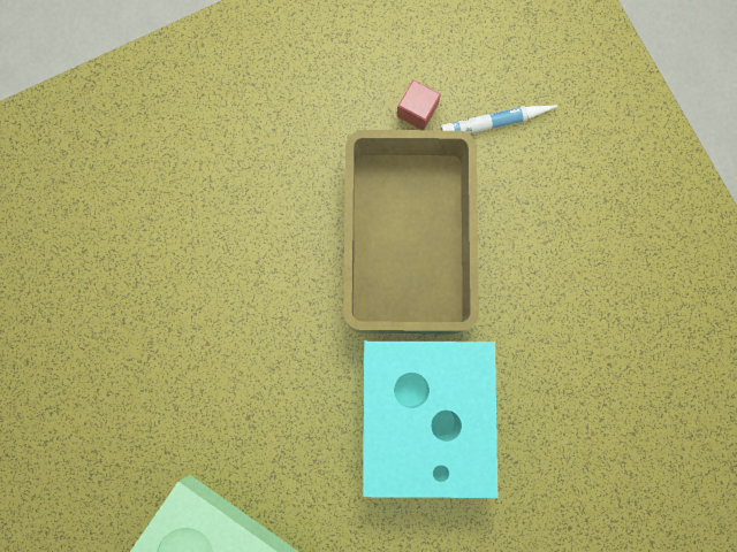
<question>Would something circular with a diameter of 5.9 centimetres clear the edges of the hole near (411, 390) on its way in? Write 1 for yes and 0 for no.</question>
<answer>0</answer>
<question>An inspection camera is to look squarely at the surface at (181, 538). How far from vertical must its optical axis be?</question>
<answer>0 degrees.</answer>
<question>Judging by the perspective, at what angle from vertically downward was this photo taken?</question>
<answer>8 degrees.</answer>
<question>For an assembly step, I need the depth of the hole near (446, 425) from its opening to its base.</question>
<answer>4.5 centimetres.</answer>
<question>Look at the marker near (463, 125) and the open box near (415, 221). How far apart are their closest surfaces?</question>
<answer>0.8 centimetres.</answer>
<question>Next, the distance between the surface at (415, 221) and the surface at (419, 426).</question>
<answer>17.5 centimetres.</answer>
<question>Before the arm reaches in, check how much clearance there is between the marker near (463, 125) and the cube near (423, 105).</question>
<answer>1.2 centimetres.</answer>
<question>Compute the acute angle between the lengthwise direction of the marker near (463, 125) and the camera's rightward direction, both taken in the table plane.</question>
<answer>13 degrees.</answer>
